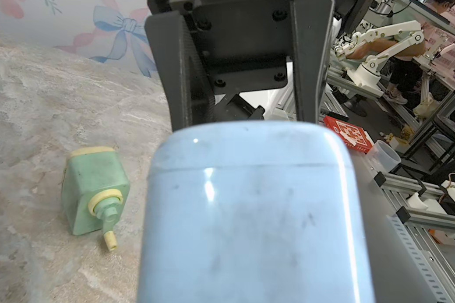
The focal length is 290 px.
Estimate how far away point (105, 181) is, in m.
0.327
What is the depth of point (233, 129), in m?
0.078
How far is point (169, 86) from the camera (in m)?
0.141
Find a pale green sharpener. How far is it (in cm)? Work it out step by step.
Location: (95, 185)
Edge pixels: (62, 188), (125, 202)
Apparent size = sqrt((125 - 62)^2 + (202 - 188)^2) = 65 px
Real size ≈ 7.3 cm
Depth = focal length * real size / apparent size = 290 * 7.3 / 65 = 32.6 cm
